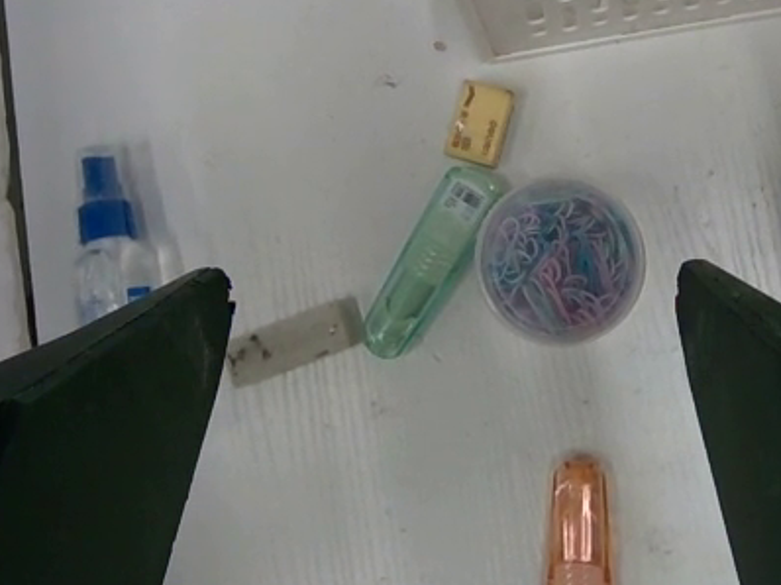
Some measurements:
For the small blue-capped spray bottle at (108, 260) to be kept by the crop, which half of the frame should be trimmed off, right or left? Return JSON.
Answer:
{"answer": "right"}
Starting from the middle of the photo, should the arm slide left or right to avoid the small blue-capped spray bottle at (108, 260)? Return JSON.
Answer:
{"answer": "right"}
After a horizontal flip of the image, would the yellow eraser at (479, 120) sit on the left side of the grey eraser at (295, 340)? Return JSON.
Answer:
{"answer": "yes"}
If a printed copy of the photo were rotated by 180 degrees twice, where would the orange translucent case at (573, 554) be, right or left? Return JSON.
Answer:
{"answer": "right"}
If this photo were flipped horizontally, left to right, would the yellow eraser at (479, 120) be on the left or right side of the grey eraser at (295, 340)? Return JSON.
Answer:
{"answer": "left"}
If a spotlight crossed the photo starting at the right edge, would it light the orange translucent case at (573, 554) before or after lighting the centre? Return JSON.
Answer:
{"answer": "before"}
